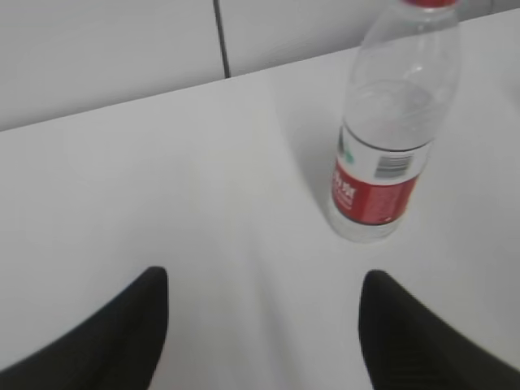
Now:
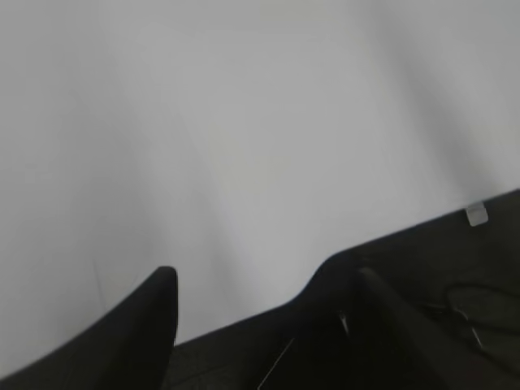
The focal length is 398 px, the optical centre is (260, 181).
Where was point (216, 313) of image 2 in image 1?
out of view
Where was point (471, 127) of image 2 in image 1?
out of view
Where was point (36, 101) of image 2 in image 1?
out of view
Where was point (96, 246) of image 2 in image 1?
out of view
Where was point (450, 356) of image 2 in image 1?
on the gripper
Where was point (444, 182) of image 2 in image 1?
out of view
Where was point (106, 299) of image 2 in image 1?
out of view
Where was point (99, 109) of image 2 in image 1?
out of view
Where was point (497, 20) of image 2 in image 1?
out of view
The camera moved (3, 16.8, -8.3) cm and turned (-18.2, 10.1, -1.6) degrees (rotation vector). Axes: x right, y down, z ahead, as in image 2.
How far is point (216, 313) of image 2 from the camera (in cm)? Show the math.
In image 1: out of view, so can't triangulate
Depth: about 30.4 cm
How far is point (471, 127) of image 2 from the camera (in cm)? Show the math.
In image 1: out of view, so can't triangulate
Depth: about 38.4 cm
